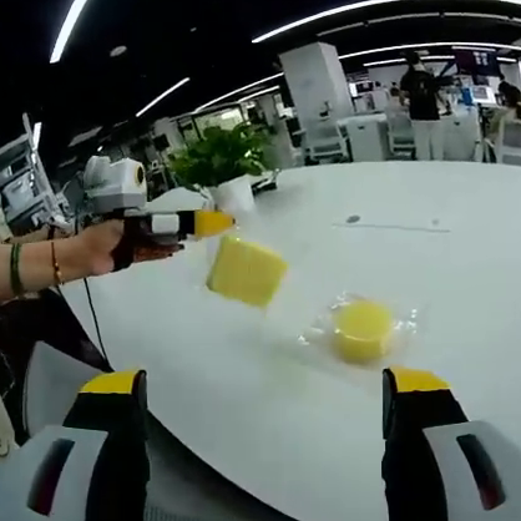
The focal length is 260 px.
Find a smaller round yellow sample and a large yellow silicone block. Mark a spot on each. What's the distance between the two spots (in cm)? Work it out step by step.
Smaller round yellow sample: pixel (363, 323), depth ~ 31.2 cm
Large yellow silicone block: pixel (249, 271), depth ~ 32.1 cm
Difference in the image plane ~ 16.0 cm
Depth difference = 32.1 - 31.2 = 0.9 cm
Straight-line distance = sqrt(difference in the image plane**2 + depth difference**2) = sqrt(16.0**2 + 0.9**2) = 16.0 cm
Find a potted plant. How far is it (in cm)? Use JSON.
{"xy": [218, 162], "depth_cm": 74.4}
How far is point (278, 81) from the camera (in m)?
4.80
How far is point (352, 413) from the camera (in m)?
0.25
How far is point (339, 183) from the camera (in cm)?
91.5
